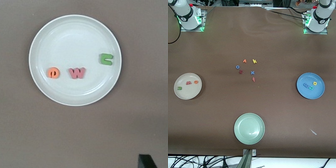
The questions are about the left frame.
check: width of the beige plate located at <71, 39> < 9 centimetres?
no

